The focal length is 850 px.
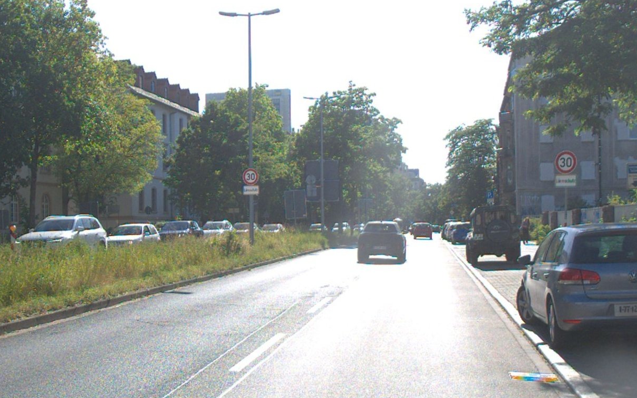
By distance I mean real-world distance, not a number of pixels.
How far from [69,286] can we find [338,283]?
8.28m

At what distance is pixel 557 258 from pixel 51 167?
191 feet

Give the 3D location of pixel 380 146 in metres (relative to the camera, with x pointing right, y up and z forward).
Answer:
(4.57, 3.76, 64.25)

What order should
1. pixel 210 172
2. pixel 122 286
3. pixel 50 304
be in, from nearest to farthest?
pixel 50 304, pixel 122 286, pixel 210 172

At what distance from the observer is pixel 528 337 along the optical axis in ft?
39.5

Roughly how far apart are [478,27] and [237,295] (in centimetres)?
693

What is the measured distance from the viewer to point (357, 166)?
68.1 metres

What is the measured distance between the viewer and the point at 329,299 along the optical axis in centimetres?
1686

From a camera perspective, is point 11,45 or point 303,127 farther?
point 303,127

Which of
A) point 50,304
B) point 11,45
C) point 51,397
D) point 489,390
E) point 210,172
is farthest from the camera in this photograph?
point 210,172

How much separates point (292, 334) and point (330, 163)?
4843 cm

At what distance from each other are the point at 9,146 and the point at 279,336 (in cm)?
3317

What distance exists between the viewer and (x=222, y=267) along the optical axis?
24.0m

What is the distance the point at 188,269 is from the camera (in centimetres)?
2090

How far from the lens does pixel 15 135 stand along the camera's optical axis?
4121 cm

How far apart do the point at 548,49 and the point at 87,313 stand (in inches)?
365

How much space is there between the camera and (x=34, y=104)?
42743mm

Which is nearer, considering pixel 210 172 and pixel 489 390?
pixel 489 390

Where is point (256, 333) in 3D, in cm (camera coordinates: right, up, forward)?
(-83, -172, 1132)

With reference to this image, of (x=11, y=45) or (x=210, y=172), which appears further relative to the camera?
(x=210, y=172)

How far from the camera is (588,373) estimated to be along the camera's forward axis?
360 inches

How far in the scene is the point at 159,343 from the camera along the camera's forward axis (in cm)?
1063

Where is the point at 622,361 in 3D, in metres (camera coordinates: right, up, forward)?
(3.39, -1.74, 9.69)
